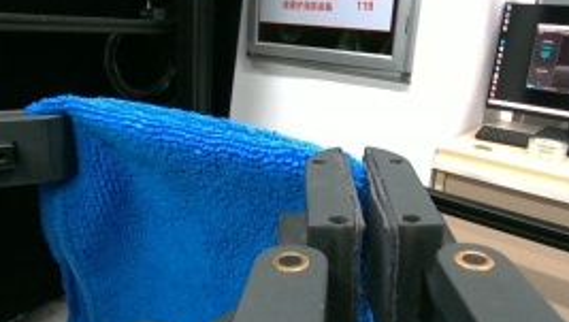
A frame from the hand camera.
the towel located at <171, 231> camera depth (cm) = 18
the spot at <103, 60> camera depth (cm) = 139
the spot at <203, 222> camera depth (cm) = 17
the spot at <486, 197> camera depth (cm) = 124
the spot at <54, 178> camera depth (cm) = 17
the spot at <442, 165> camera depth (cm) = 131
